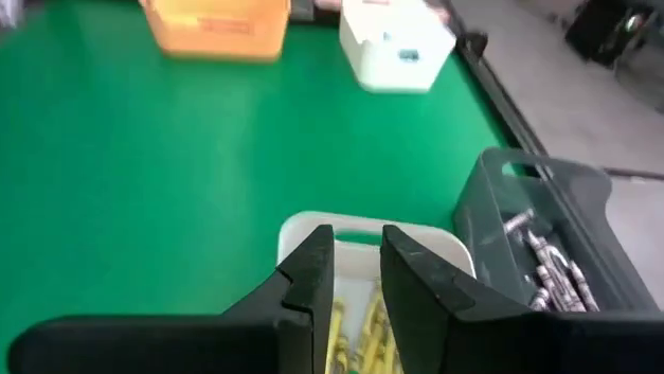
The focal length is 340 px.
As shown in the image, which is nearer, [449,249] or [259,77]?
[449,249]

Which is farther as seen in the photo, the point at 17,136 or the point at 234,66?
the point at 234,66

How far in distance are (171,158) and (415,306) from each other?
1.158 ft

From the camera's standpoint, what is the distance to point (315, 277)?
0.07 meters

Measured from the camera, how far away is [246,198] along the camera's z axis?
348 mm

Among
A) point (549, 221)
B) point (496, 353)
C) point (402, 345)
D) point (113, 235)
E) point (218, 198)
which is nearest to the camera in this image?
point (496, 353)

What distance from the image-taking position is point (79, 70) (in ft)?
1.45

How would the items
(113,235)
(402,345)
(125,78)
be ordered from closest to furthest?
1. (402,345)
2. (113,235)
3. (125,78)

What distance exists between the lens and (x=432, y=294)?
68 mm

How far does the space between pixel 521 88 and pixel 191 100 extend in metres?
2.51

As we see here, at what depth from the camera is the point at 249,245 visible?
31.4 cm

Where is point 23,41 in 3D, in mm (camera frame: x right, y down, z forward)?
(-423, -199, 463)

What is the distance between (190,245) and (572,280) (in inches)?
14.45

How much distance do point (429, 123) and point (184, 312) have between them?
38.8 centimetres

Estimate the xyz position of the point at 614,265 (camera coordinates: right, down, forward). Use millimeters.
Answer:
(261, 72, 316)

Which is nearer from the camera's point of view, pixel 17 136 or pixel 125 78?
pixel 17 136

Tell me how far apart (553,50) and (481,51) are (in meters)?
2.89

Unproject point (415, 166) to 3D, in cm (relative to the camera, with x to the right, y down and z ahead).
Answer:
(10.3, -2.5, 42.3)

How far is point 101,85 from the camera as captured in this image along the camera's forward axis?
1.409 feet

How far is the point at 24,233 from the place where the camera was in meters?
0.28

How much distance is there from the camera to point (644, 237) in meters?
1.59

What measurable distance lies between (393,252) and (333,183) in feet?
0.96

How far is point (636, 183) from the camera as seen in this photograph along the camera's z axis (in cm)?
185.3
